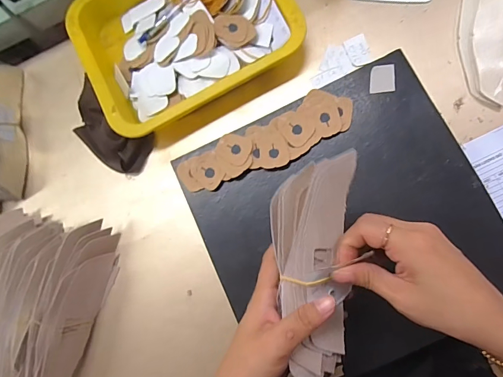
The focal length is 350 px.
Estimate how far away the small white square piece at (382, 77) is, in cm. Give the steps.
Edges: (382, 64), (382, 93)
Actual size: about 3.3 cm
Size in pixels = 93 - 64 = 29 px
Depth = focal length * actual size / size in pixels = 350 * 3.3 / 29 = 39.8 cm
